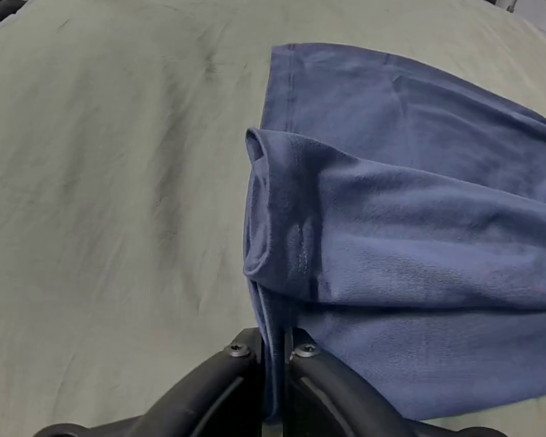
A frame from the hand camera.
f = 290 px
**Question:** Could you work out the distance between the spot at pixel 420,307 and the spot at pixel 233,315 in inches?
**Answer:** 3.3 inches

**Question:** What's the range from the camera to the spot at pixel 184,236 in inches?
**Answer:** 5.3 inches

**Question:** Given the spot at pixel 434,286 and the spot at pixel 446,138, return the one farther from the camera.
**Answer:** the spot at pixel 446,138

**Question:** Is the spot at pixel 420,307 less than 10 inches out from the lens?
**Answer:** yes

